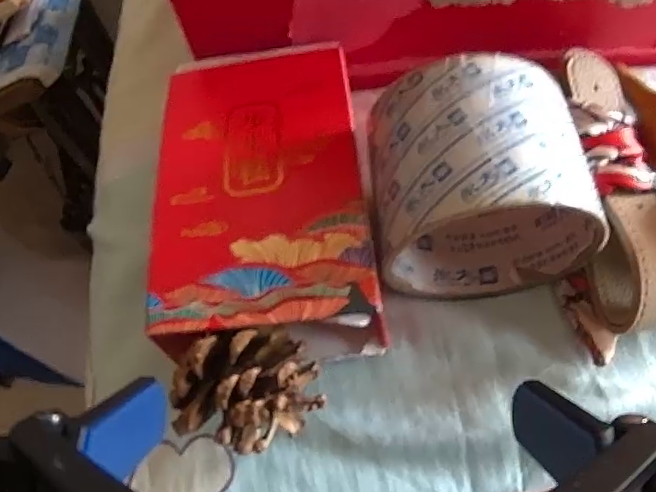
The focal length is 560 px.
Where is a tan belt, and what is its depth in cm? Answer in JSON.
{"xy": [639, 261], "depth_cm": 16.8}
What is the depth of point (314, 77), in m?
0.202
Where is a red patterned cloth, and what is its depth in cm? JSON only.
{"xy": [620, 160], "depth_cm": 18.7}
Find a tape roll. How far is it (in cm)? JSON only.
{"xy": [485, 171], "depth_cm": 14.6}
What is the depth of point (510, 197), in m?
0.142
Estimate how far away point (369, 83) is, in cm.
25.2
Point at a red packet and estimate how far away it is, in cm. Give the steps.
Location: (261, 194)
Endpoints: (152, 207), (365, 195)
Span in the image = sqrt((365 - 152)**2 + (207 - 195)**2) = 213 px
Physical span ~ 7.3 cm
Distance = focal length * physical span / span in the image = 560 * 7.3 / 213 = 19.2 cm
